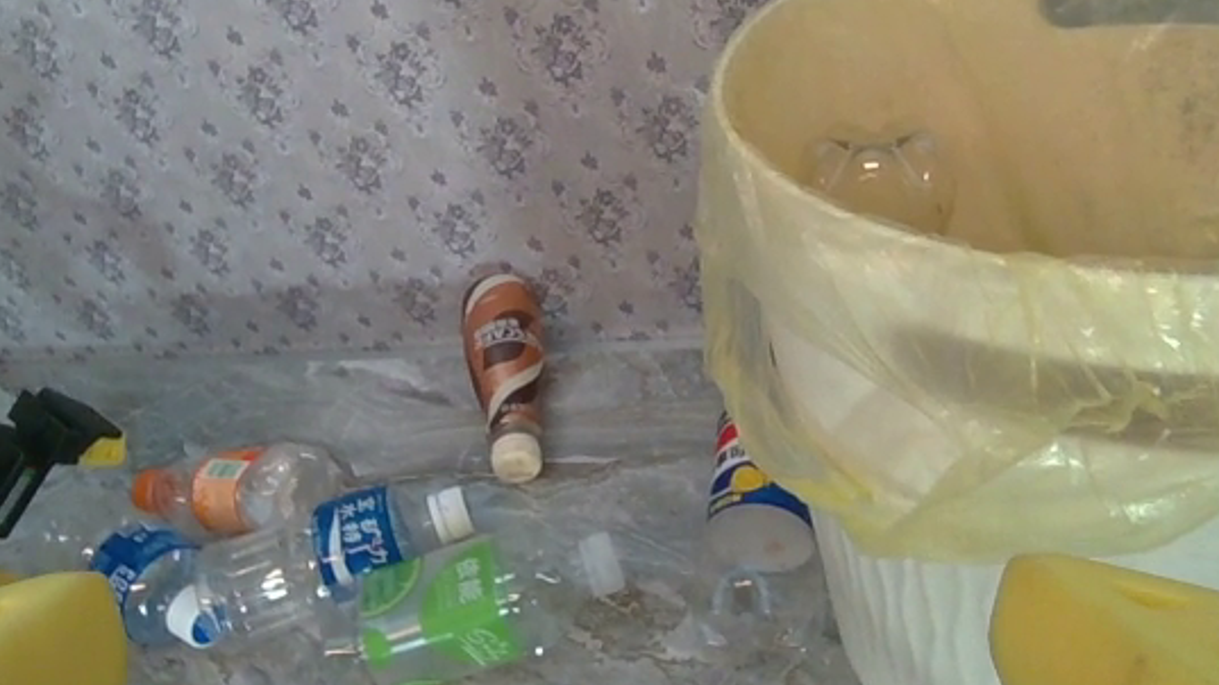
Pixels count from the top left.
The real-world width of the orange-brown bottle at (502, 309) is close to 47 mm.
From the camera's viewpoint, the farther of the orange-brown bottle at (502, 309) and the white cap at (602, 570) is the orange-brown bottle.
